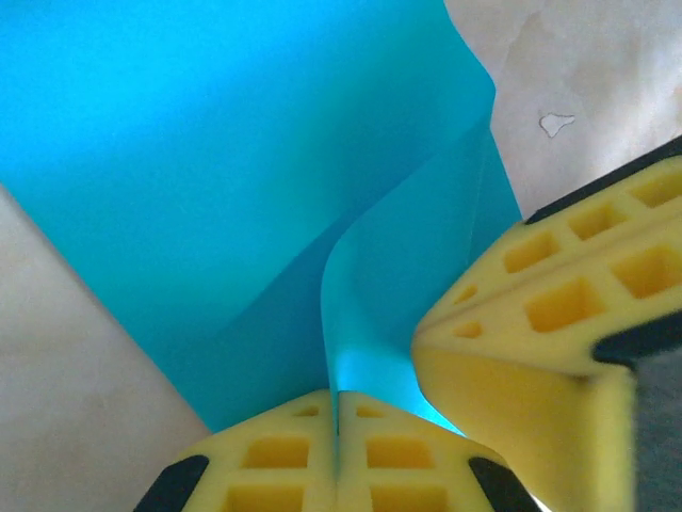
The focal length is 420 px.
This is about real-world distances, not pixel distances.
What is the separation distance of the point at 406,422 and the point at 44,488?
0.062 metres

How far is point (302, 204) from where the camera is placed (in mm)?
86

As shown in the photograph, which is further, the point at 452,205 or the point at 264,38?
the point at 452,205

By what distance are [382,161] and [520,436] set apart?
0.199 ft

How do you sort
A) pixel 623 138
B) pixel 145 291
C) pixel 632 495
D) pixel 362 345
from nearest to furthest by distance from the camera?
pixel 632 495 < pixel 145 291 < pixel 362 345 < pixel 623 138

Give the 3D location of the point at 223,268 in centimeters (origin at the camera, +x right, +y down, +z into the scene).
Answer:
(-2.1, 0.2, 7.9)

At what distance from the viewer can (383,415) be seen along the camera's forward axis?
79 millimetres

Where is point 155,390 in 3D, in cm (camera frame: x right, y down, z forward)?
(-3.3, 2.4, 7.7)

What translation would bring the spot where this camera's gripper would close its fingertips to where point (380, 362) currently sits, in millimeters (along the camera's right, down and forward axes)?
(10, -10, 5)

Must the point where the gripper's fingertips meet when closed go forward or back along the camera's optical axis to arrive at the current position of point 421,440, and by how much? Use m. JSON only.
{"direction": "back", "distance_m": 0.023}

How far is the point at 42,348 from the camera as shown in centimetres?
6.7

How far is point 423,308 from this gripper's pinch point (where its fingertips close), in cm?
3.2

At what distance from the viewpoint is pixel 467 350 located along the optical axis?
0.218 ft

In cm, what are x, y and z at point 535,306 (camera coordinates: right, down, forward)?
(3.2, 0.8, 6.7)

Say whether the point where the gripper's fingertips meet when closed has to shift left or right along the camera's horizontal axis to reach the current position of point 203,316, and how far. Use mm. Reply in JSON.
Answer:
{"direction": "left", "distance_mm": 25}

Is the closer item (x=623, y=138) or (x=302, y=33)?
(x=302, y=33)

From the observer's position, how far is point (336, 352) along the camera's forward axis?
92 mm

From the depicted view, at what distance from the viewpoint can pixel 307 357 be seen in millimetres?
90

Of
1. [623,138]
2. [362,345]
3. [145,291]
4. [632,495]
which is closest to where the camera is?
[632,495]

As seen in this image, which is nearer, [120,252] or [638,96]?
[120,252]

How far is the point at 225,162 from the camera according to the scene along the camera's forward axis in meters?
0.078

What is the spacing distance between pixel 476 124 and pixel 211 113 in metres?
0.067

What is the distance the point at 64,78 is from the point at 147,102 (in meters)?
0.012

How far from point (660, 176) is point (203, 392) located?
9.2 centimetres

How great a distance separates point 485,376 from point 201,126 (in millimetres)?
64

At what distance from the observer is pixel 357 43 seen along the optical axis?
3.46 inches

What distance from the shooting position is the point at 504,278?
7.7 centimetres
